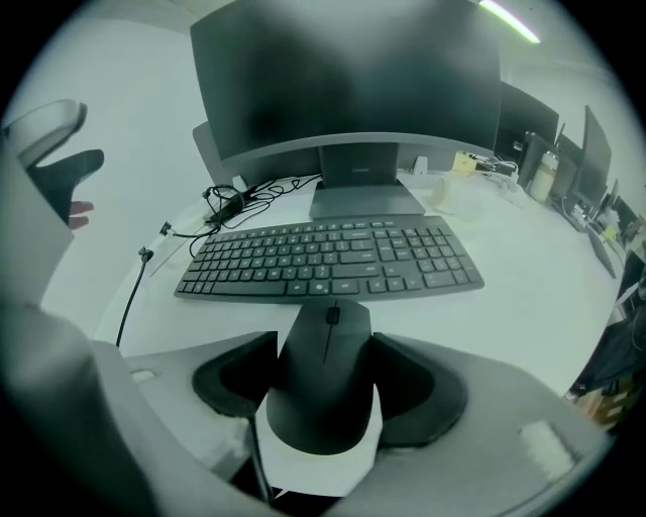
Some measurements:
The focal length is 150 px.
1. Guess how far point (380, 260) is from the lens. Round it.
0.17 m
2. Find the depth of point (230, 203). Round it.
0.32 m
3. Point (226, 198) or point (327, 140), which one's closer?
Point (327, 140)
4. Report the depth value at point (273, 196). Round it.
0.37 m
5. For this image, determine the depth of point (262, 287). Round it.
0.16 m
